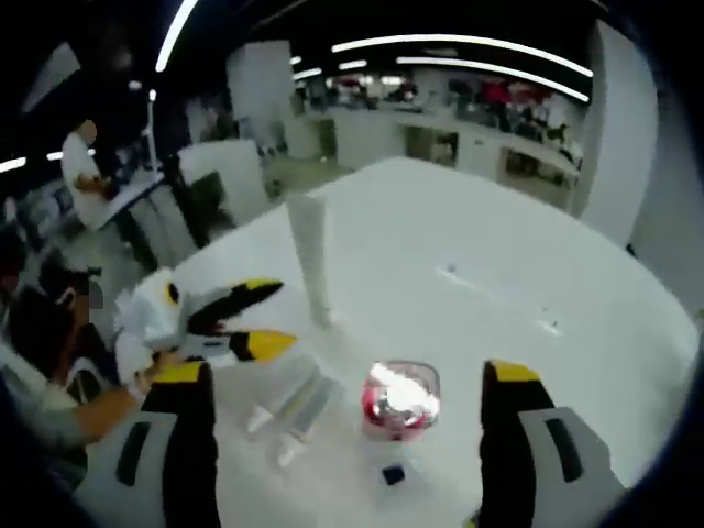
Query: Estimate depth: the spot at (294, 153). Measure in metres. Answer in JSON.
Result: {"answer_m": 3.271}
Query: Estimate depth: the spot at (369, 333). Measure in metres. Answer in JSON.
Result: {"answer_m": 0.187}
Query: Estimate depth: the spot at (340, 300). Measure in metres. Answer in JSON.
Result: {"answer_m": 0.218}
